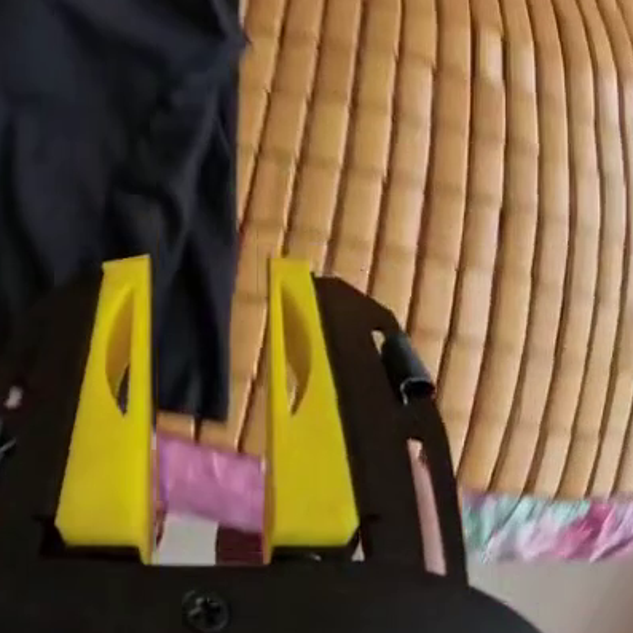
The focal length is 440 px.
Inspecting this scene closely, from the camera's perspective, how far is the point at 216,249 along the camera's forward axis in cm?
24.1

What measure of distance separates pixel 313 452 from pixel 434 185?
0.741ft

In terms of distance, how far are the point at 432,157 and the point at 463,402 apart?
0.147 meters

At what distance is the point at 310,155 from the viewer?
0.836 ft

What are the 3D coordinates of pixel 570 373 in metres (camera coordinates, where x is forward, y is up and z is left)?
(0.272, -0.039, -0.164)

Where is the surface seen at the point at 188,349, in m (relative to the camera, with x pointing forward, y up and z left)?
(0.242, -0.020, 0.070)

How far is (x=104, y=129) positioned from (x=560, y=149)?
11.83 inches

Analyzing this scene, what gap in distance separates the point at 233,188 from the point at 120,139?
7.8cm

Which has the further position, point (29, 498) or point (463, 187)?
point (463, 187)

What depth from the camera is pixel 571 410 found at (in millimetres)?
272

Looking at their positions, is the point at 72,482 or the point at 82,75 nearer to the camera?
the point at 72,482

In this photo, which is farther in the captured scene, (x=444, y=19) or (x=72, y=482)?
(x=444, y=19)

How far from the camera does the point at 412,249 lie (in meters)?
0.261

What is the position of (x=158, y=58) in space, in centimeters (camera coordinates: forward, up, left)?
(23.1, 15.8, 9.1)

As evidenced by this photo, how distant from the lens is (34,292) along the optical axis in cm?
22.7

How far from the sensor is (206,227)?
240 mm

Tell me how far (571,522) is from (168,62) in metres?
0.402

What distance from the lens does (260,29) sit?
0.254 m

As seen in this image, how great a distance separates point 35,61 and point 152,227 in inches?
5.84

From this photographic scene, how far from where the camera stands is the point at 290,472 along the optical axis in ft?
0.232

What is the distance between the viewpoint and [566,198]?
0.275 metres
